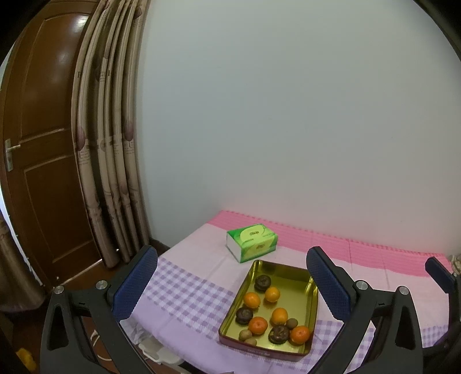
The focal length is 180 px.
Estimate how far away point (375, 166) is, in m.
0.467
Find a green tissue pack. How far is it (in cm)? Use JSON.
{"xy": [252, 242], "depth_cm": 51.1}
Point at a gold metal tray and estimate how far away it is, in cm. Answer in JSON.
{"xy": [296, 286], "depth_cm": 41.0}
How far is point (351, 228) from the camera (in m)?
0.579
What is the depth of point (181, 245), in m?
0.577
